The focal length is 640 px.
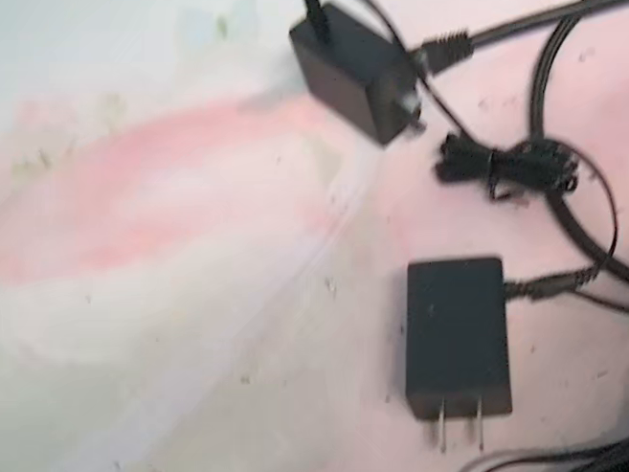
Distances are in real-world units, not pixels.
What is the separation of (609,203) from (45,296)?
23.7 centimetres

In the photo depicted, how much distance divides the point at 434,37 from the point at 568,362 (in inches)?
6.40

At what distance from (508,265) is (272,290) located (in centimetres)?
9.6

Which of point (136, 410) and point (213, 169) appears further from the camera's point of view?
point (213, 169)

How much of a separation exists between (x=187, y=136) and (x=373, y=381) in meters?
0.156

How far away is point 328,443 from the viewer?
0.234 meters

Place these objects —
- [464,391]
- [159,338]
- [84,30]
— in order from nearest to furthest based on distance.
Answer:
[464,391]
[159,338]
[84,30]

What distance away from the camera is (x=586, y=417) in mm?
207

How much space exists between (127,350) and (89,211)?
2.94 inches

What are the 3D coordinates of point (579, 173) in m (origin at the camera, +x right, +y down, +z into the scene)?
(0.112, -0.026, 0.264)

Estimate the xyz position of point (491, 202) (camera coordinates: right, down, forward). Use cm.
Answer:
(7.5, -1.4, 27.2)

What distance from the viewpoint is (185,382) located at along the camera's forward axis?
26.7 cm

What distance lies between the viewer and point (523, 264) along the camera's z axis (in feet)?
0.819

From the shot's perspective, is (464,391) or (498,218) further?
(498,218)

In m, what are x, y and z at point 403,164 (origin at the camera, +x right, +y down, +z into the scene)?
(0.041, -0.029, 0.298)

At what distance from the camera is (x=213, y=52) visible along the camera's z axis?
1.224ft

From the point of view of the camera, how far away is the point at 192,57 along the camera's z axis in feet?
1.229

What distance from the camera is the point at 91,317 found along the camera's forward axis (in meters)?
0.299

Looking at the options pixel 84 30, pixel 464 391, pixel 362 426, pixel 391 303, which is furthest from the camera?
pixel 84 30

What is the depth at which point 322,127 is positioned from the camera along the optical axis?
0.323 metres

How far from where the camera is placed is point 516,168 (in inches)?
10.30

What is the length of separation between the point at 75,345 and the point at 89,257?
0.040 meters

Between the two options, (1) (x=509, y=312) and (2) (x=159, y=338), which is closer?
(1) (x=509, y=312)
